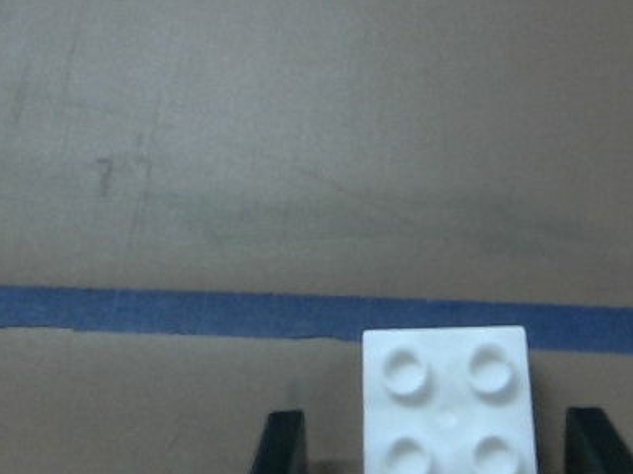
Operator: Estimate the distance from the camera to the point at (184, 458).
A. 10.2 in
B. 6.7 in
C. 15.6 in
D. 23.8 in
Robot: B.
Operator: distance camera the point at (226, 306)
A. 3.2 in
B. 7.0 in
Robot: B.
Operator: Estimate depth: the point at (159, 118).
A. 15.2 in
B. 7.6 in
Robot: B.
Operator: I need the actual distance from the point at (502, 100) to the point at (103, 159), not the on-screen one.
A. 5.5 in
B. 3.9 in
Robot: B.
